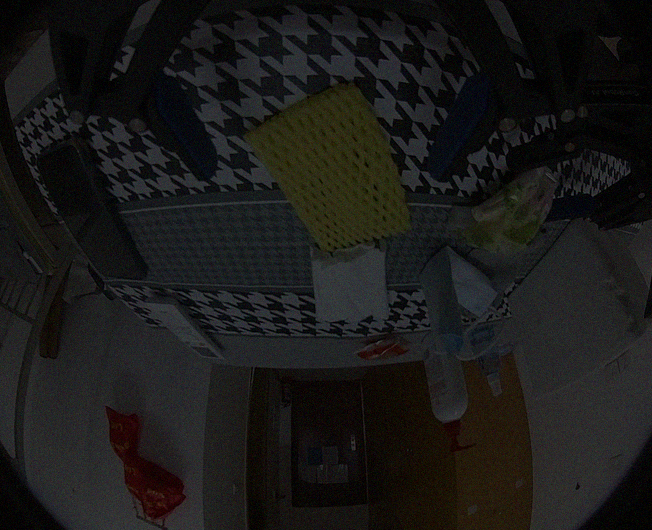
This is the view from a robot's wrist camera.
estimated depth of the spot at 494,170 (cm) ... 15
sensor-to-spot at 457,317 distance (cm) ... 16
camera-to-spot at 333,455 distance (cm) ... 288
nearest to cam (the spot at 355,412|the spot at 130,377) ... spot at 130,377
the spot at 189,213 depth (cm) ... 17
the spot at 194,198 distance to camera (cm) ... 16
